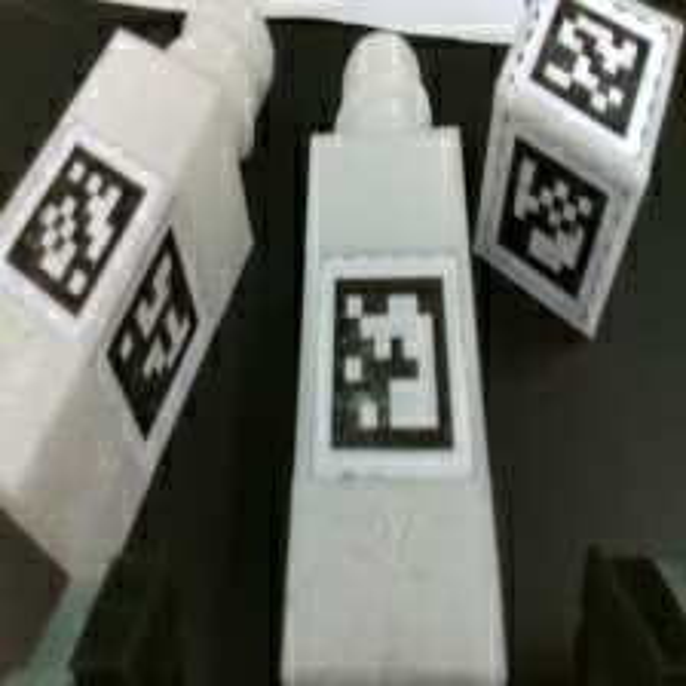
1. How wide is the square tag at (x=390, y=372), for grasping purposes?
~24 mm
2. Report the depth value at the square tag at (x=390, y=372).
~81 mm
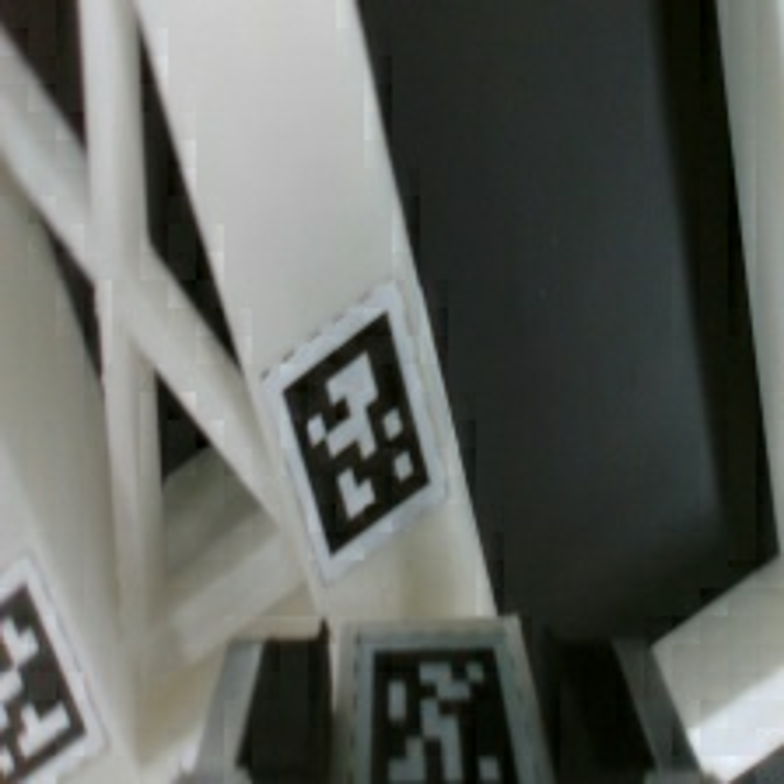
3. Report the depth value at the square tag at (x=351, y=421).
~99 mm
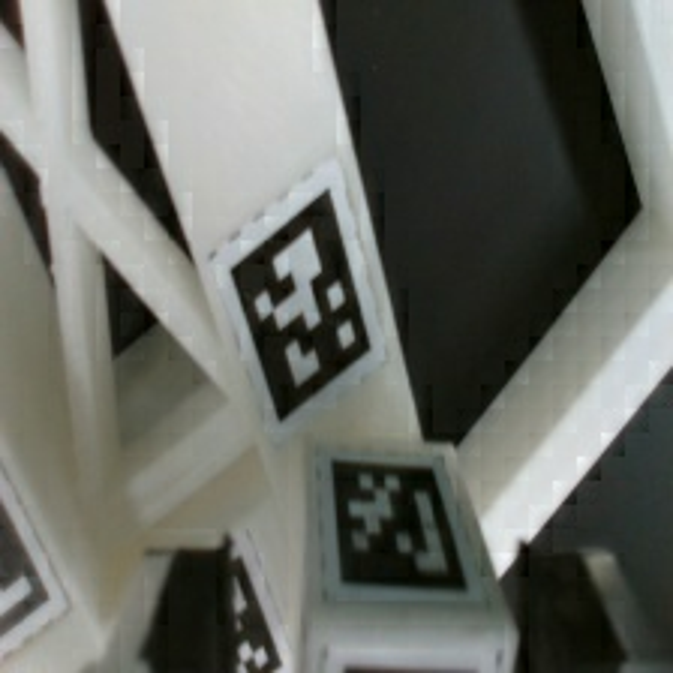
4. Report the depth value at the square tag at (x=292, y=283).
~88 mm
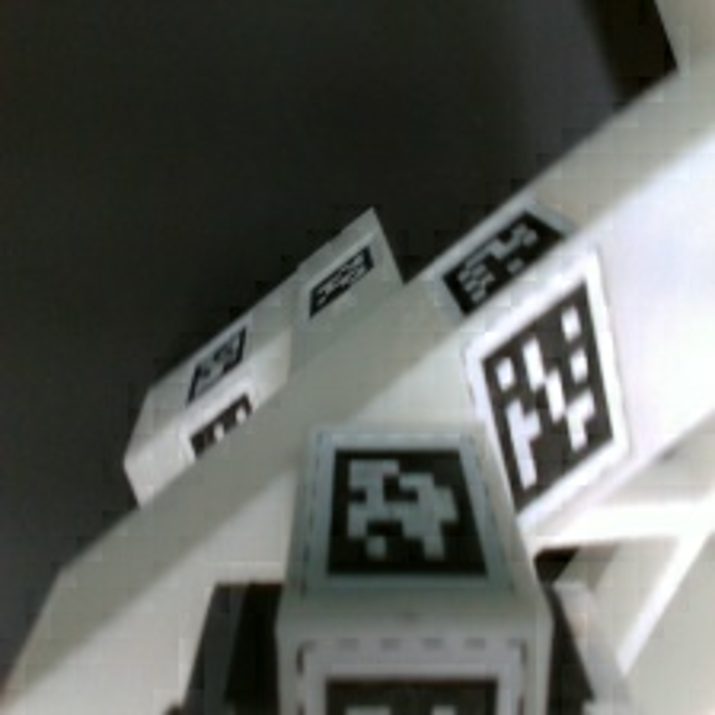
5. Report the depth value at the square tag at (x=544, y=384).
~101 mm
